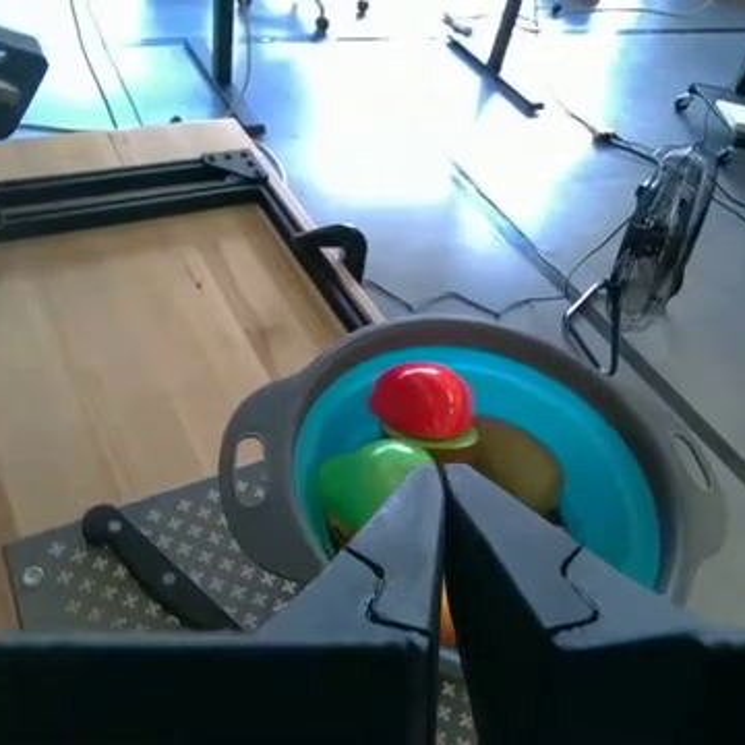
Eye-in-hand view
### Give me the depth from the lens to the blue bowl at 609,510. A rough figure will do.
14 in

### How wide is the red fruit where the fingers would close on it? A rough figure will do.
2 in

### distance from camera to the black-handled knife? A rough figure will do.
12 in

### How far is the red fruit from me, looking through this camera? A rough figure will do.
13 in

